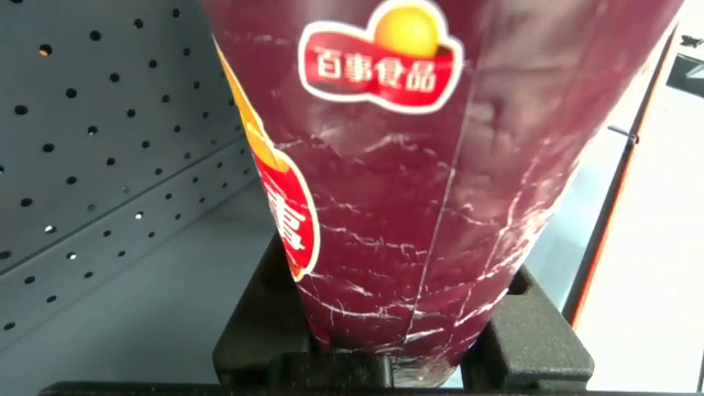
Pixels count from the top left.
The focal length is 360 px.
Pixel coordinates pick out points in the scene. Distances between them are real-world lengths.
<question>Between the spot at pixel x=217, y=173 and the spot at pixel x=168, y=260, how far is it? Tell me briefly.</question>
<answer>About 8.1 cm.</answer>
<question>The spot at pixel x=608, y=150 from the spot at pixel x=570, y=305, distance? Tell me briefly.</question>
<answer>Looks like 27.9 cm.</answer>
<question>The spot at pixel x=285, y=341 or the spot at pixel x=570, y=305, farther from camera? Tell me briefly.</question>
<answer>The spot at pixel x=570, y=305 is the farther one.</answer>
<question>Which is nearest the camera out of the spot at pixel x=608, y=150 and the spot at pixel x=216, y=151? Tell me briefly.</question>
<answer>The spot at pixel x=216, y=151 is nearer.</answer>
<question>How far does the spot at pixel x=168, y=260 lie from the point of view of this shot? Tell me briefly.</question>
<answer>28.8 cm or so.</answer>
